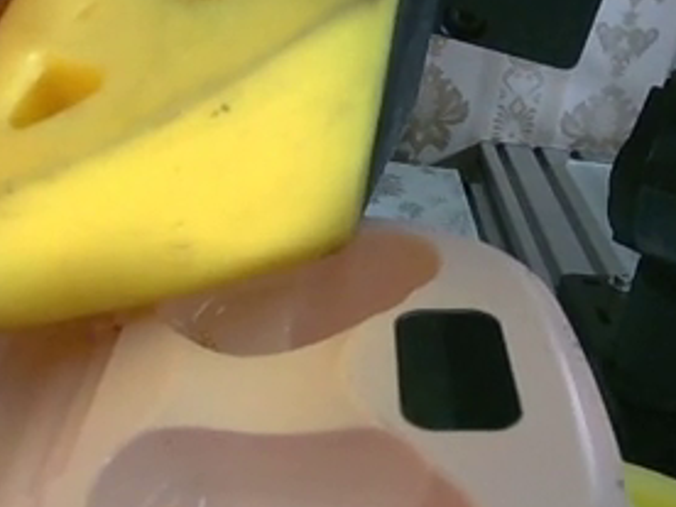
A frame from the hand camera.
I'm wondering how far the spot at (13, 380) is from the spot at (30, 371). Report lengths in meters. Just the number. 0.003
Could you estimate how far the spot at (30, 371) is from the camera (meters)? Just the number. 0.072
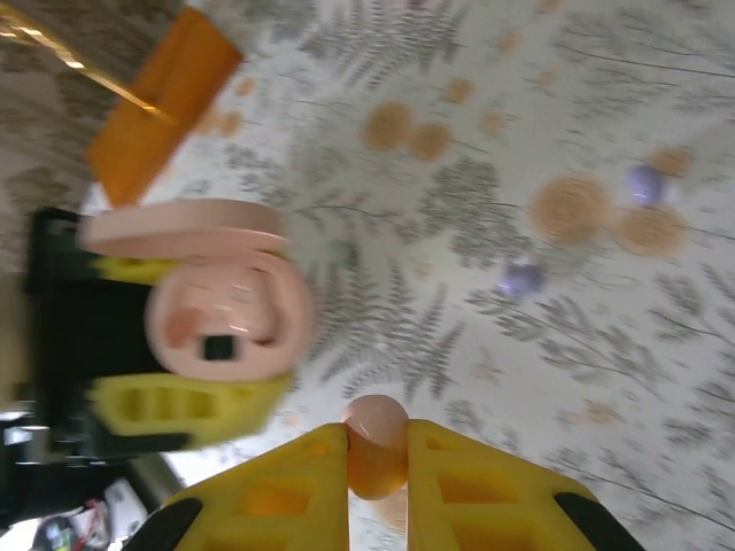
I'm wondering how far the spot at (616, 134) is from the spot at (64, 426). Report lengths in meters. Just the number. 0.296
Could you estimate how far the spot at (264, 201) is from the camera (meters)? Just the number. 0.381
